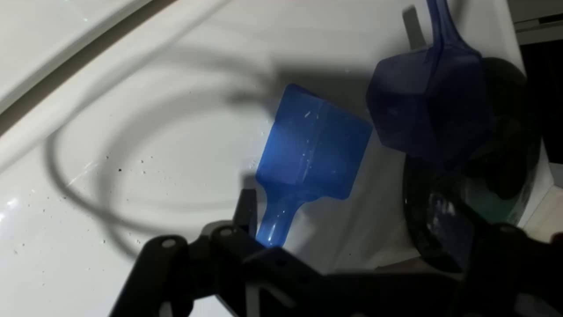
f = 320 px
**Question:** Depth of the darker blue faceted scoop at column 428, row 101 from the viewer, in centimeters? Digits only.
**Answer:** 22.6

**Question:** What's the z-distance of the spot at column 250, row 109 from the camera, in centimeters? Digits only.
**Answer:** 22.5

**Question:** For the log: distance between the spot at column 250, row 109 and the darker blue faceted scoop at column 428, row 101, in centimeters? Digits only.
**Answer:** 12.4

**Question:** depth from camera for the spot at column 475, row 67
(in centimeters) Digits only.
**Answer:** 23.9

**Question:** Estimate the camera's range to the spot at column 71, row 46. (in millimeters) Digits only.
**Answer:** 185

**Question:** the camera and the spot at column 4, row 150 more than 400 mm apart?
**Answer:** no

